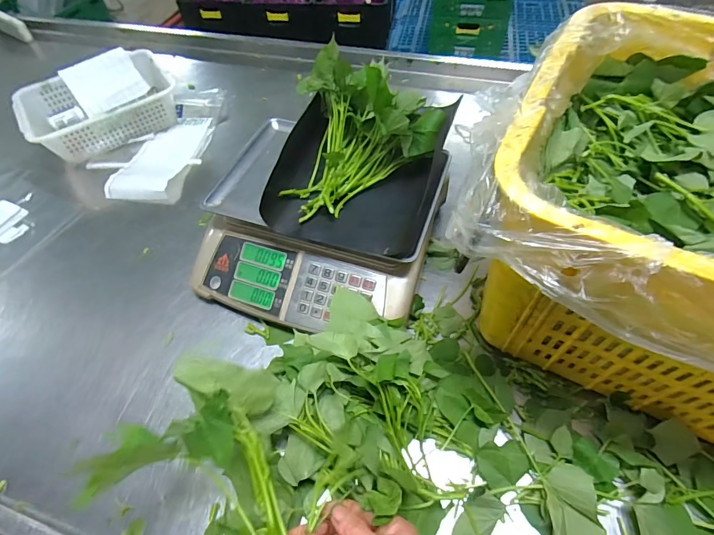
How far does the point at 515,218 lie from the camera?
1.019ft

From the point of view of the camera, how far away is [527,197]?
1.025ft

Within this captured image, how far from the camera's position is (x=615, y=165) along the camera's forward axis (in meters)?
0.504

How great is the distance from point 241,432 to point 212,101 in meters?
0.832

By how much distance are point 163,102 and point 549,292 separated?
0.887 m

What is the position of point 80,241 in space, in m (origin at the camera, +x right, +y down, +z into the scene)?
(-0.520, -0.049, 0.736)

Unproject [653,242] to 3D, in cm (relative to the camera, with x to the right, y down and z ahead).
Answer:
(21.2, -1.8, 28.0)

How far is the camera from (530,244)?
304 mm

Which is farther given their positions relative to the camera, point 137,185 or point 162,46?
point 162,46

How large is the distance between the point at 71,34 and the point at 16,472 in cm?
144.1

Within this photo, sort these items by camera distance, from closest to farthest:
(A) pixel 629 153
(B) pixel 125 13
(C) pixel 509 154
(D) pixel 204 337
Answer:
(C) pixel 509 154 < (A) pixel 629 153 < (D) pixel 204 337 < (B) pixel 125 13

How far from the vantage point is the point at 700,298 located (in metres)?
0.270

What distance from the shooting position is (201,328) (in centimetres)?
60.7

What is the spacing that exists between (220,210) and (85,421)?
1.120 ft

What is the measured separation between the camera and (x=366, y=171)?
0.590 meters

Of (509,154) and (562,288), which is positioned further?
(509,154)

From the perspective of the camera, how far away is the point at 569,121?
53.0cm

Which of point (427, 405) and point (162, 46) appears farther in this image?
point (162, 46)

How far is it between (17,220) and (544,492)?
0.986 metres

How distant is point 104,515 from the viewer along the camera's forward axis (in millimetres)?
458

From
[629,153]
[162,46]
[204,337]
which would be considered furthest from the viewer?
[162,46]

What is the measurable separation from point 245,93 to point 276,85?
83 mm

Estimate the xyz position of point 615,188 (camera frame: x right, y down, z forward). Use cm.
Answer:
(31.8, -9.7, 48.2)
